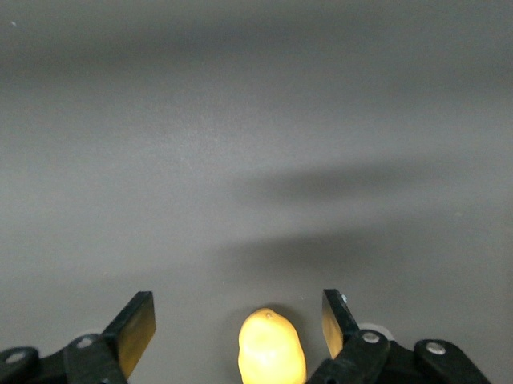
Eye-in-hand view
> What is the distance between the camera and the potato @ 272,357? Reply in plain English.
That's 280mm.
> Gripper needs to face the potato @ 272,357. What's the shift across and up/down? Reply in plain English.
Shift 23mm right and 95mm down.
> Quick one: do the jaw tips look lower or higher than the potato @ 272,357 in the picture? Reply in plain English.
In the picture, the jaw tips appear higher than the potato @ 272,357.
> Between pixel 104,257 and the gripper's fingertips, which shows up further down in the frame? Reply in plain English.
The gripper's fingertips are further down in the frame.
